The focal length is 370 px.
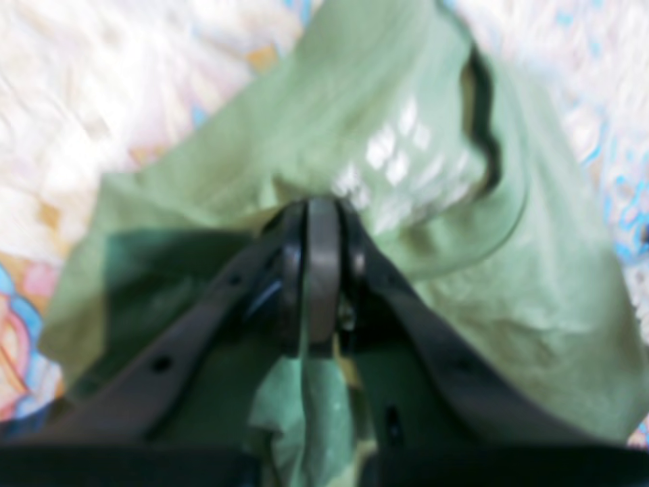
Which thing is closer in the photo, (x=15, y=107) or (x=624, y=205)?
(x=15, y=107)

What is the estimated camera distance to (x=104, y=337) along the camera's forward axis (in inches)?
4.88

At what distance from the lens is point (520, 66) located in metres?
0.219

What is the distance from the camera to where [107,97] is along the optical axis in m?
0.136

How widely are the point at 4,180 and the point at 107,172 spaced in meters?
0.031

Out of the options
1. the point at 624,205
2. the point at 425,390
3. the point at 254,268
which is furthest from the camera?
the point at 624,205

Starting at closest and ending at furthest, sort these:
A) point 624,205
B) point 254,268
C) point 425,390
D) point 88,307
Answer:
point 425,390, point 254,268, point 88,307, point 624,205

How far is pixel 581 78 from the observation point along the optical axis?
240 mm

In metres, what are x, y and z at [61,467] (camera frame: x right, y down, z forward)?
(-0.029, 0.024, 0.039)

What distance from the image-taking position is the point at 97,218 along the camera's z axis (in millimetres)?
131

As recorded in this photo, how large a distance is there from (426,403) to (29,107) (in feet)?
0.512

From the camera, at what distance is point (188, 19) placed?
0.486 ft

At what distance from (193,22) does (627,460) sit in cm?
18.0

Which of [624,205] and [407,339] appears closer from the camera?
[407,339]

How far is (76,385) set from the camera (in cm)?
12.4

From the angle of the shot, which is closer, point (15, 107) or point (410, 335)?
point (410, 335)

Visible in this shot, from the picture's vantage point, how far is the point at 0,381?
0.120 meters

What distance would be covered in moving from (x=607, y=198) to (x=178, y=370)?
285 mm

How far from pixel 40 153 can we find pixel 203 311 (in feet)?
0.334

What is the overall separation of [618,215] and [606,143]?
49mm

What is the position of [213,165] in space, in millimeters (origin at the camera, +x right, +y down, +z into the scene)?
(-41, -29, 137)

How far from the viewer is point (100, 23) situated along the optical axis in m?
0.136

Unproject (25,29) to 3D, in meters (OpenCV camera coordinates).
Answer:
(-0.105, -0.075, 0.127)
